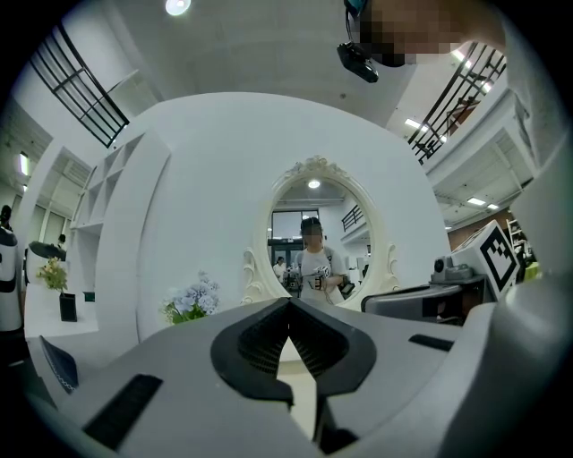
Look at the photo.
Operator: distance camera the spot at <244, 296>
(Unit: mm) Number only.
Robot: 456
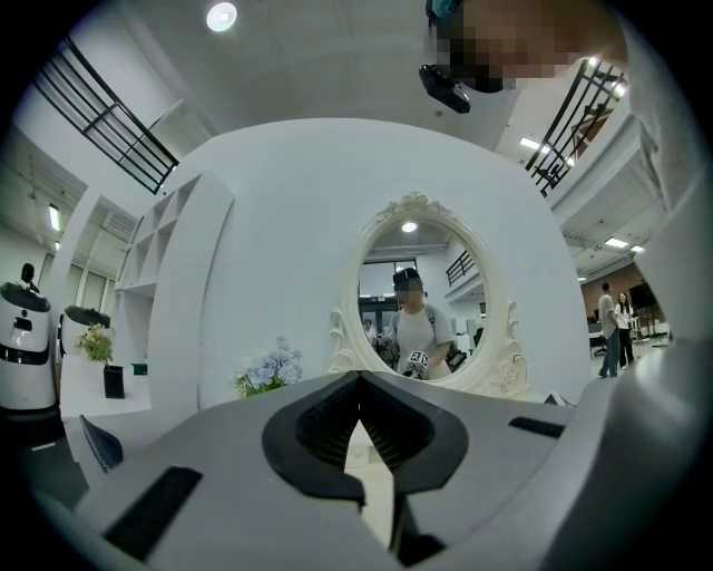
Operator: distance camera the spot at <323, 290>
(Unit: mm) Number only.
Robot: 585
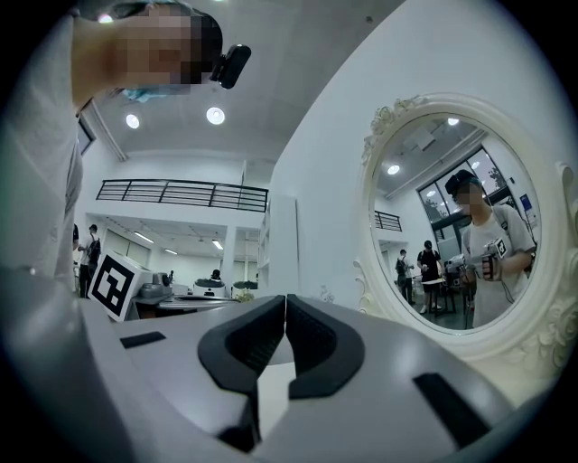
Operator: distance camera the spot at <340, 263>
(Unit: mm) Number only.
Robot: 595
